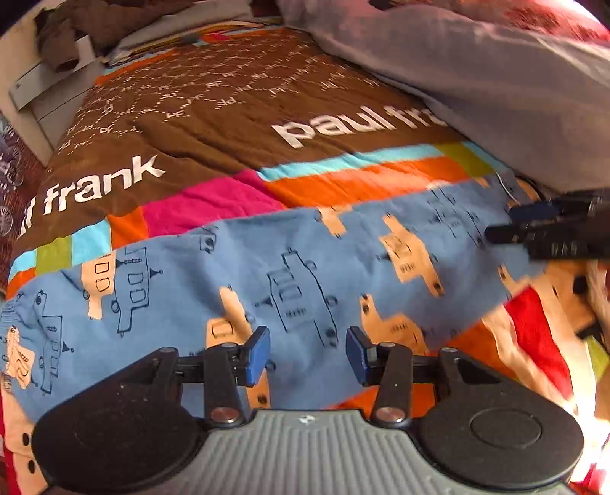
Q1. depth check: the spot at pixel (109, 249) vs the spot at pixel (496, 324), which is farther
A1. The spot at pixel (109, 249)

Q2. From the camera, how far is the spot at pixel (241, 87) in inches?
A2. 18.7 inches

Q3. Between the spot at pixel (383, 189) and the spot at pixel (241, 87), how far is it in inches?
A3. 14.9 inches

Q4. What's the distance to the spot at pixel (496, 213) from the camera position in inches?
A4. 11.8 inches

